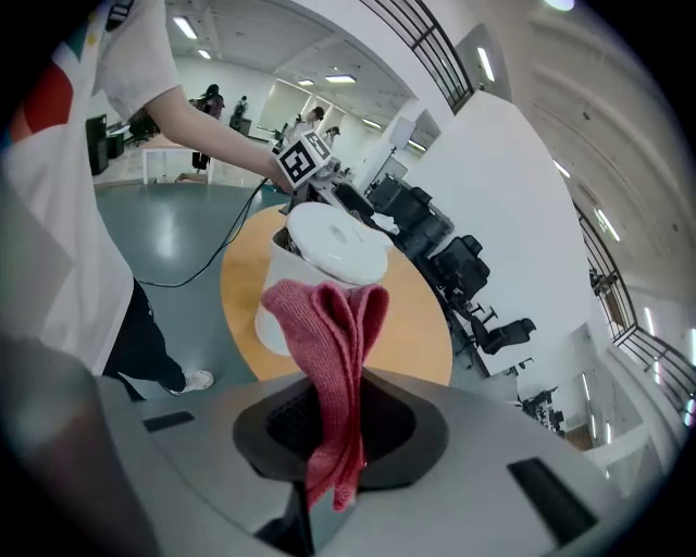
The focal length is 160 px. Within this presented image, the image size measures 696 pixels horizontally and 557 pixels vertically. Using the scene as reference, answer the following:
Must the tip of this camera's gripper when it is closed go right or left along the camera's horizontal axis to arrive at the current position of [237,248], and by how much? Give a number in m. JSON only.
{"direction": "left", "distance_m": 0.299}

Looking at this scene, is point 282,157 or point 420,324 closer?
point 282,157

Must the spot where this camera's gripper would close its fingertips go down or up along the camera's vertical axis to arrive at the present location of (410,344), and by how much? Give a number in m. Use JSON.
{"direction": "down", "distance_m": 0.161}

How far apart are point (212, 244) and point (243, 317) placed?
149.1 centimetres

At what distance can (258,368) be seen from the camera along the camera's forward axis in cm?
28.7

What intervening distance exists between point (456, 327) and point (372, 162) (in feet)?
10.728

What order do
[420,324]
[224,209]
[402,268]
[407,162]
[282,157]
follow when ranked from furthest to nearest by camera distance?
[407,162] > [224,209] > [402,268] > [420,324] > [282,157]

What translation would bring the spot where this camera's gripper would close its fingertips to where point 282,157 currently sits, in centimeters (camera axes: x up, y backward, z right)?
(25.0, -9.9, -8.6)

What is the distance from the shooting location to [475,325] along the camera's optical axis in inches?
82.32

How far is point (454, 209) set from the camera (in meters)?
2.398

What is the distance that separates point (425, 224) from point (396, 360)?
89.20 inches

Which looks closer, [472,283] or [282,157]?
[282,157]

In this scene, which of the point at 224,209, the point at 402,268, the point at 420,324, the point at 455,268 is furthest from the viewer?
the point at 455,268

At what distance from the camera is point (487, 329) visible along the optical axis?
223.8 centimetres

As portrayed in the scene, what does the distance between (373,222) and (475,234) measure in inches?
71.03

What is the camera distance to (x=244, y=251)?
0.432 metres

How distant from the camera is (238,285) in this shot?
366 mm

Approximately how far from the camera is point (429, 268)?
2.261m

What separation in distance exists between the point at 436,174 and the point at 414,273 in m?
2.800

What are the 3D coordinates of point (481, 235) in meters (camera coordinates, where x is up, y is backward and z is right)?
(0.826, -2.164, 2.239)

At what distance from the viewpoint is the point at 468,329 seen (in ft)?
7.944

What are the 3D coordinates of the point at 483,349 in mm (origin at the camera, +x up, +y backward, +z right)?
(-951, -1949, 2100)

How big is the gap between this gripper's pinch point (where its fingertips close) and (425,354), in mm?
602

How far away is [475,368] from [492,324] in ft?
2.695

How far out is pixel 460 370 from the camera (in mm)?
2046

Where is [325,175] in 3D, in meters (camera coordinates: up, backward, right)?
(0.174, -0.231, -0.028)
